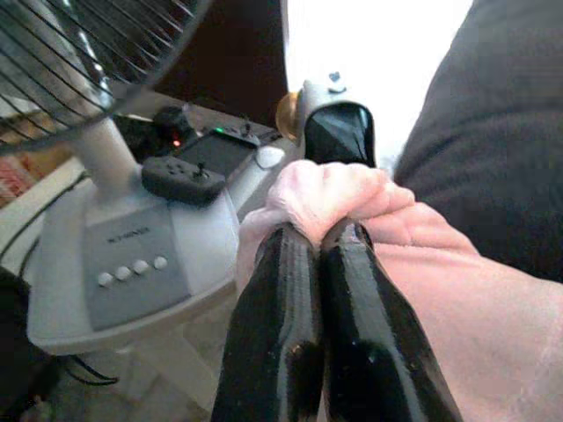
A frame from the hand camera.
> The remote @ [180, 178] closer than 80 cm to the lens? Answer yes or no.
Yes
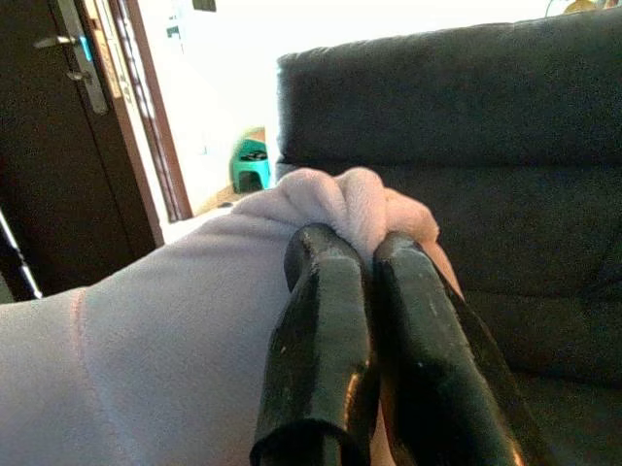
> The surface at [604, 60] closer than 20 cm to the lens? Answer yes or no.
No
